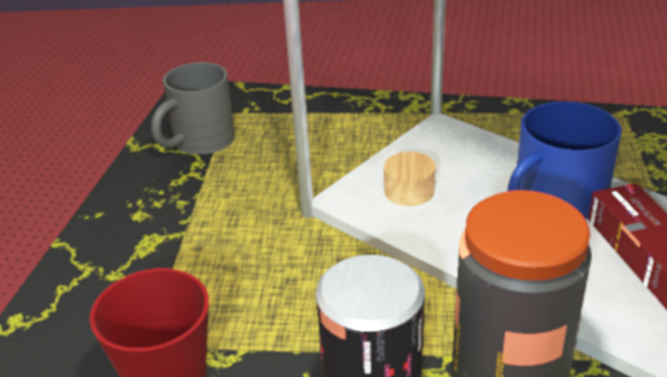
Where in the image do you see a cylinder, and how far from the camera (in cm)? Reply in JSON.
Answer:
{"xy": [409, 179], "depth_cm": 76.9}

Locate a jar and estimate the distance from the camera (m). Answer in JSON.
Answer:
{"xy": [518, 303], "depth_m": 0.518}

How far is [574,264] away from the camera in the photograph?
51.3 centimetres

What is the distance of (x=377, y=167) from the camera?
840 millimetres

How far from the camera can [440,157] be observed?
33.48 inches

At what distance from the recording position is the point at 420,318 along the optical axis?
21.56 inches

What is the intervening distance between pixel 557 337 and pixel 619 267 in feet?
0.625

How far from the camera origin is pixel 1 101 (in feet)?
8.944

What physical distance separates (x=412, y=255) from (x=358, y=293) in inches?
7.30

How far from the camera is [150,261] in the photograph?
75.6 centimetres

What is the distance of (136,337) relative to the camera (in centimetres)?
64.0

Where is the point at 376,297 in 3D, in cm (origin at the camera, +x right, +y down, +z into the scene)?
(2.9, 7.3, 54.5)

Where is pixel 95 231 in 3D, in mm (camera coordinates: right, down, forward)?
(-233, 42, 797)

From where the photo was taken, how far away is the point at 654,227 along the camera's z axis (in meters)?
0.690

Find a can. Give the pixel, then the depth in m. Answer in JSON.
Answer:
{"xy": [371, 341], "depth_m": 0.532}

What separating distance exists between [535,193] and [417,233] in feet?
0.664
